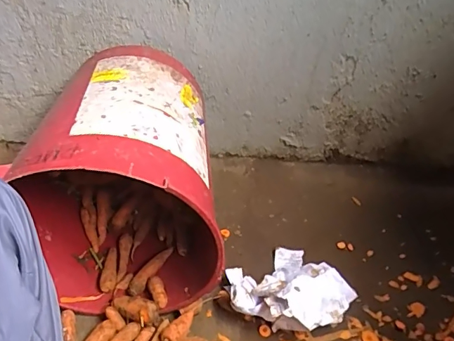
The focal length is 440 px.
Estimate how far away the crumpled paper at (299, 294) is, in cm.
94.3
